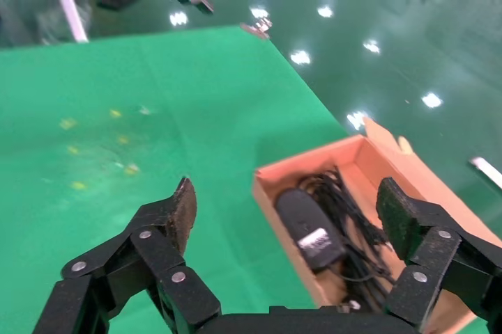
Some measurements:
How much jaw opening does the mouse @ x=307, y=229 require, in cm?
4.8 cm.
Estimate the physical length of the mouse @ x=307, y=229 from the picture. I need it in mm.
100 mm.
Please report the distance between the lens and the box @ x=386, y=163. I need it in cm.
41.4 cm.
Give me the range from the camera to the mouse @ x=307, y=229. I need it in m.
0.340 m.
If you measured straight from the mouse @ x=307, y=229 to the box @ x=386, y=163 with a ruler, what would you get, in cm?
15.8 cm.
